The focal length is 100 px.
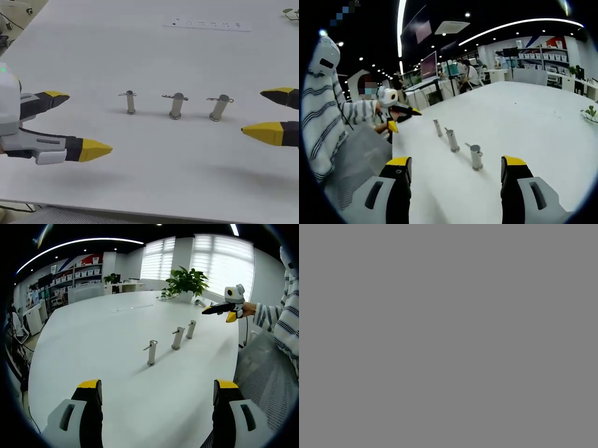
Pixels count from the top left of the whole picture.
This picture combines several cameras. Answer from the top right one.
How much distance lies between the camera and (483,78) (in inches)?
138.79

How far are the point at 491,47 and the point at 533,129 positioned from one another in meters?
6.20

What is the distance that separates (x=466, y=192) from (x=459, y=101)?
1.836 ft

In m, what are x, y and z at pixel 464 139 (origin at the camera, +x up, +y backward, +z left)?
(-0.078, -0.299, -0.034)

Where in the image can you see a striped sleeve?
(362,110)

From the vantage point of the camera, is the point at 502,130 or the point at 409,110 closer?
the point at 502,130

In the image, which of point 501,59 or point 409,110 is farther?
point 501,59

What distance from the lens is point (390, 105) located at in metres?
0.34

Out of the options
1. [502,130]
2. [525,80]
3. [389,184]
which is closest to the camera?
[389,184]

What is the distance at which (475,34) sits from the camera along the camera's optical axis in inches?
138.15

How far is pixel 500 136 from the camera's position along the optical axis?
0.870 ft

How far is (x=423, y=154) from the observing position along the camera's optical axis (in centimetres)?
27.3

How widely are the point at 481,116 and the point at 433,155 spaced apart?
0.808ft

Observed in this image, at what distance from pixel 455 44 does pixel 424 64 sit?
1.23 m

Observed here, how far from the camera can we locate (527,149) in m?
0.19

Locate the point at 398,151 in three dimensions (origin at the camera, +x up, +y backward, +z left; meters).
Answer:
(-0.136, -0.299, 0.198)

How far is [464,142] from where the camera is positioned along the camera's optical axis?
28.8cm

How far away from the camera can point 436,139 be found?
1.087 feet
